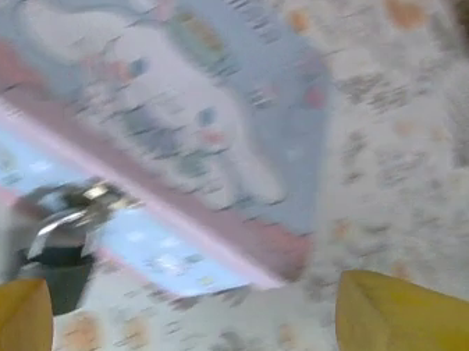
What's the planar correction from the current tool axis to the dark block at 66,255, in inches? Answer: left: 1.9 inches and down: 2.9 inches
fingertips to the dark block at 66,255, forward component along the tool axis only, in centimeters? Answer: 9.4 centimeters
